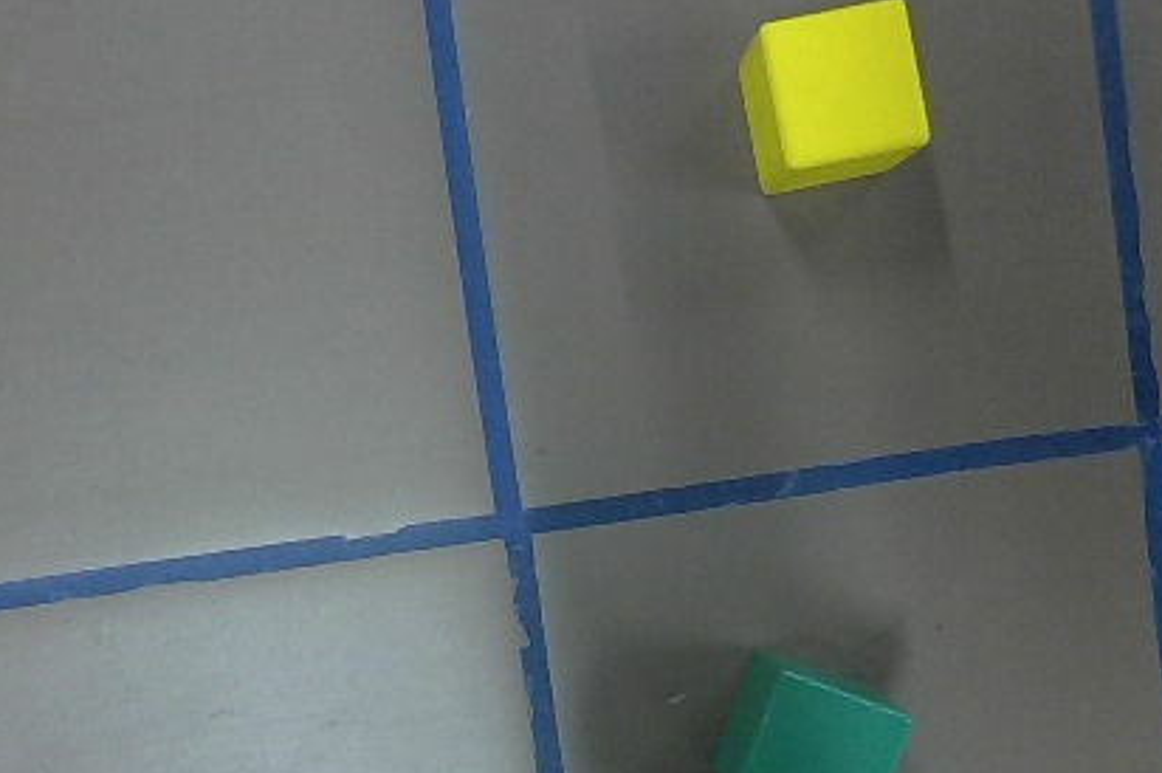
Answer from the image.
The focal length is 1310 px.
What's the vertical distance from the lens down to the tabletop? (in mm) The camera is 488 mm above the tabletop.
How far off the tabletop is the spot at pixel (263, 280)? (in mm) Measured up from the tabletop, the spot at pixel (263, 280) is at 0 mm.
